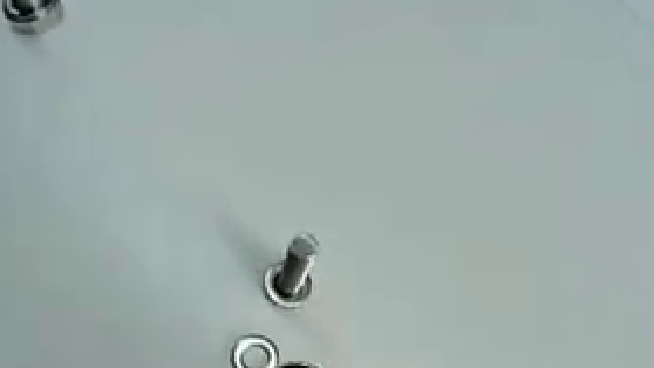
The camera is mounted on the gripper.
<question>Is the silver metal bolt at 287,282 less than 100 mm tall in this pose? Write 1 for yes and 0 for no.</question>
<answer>1</answer>
